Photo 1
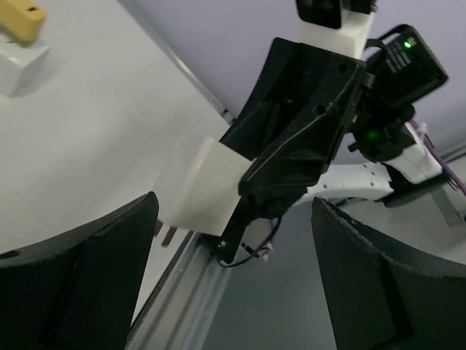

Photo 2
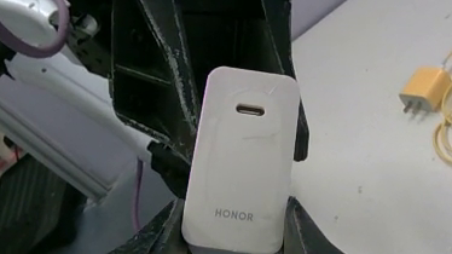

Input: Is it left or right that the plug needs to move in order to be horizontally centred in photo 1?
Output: Right.
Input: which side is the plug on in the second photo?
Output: Right.
